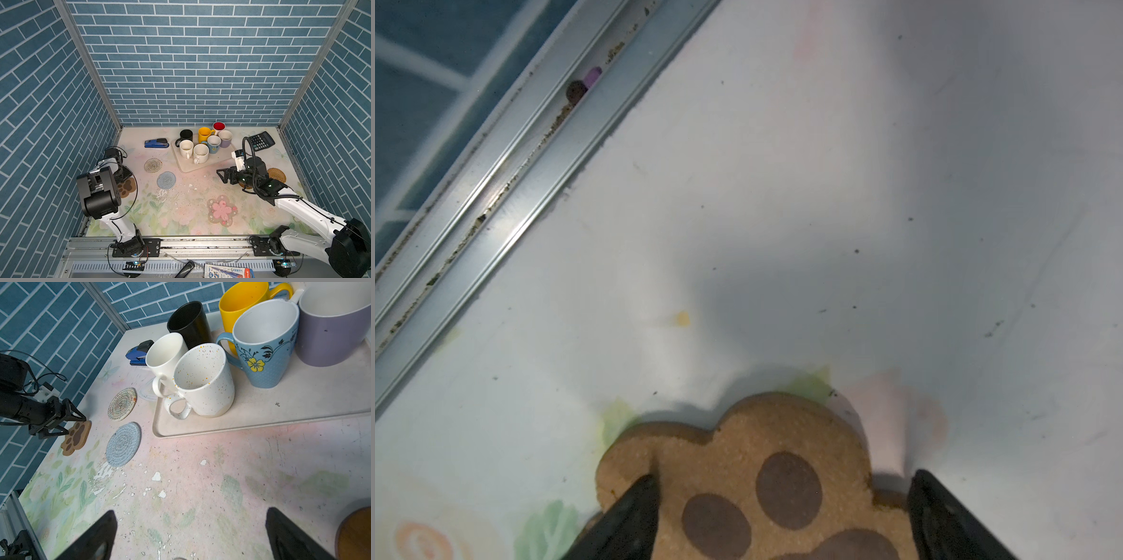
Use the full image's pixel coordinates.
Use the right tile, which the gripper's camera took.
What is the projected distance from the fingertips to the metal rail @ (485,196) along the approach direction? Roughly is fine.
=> around 33 millimetres
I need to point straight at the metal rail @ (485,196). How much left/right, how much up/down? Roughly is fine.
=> 83 millimetres to the left, 71 millimetres up
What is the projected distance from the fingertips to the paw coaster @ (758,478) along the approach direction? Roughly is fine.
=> around 6 millimetres
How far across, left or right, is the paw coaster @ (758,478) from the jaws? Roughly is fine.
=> 7 millimetres to the left
